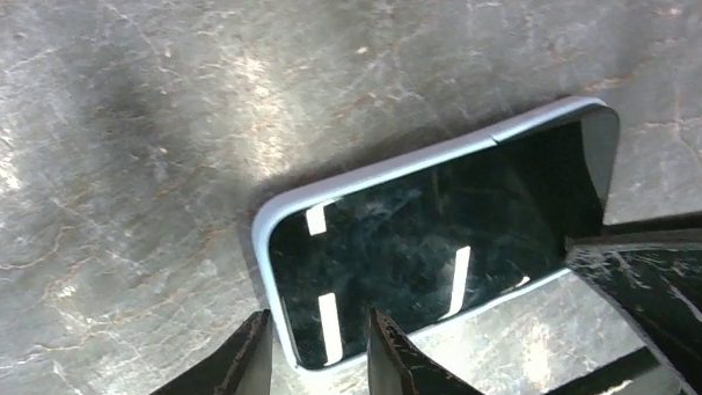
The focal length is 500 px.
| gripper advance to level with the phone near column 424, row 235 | 4.4 cm |
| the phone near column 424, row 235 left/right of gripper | right |
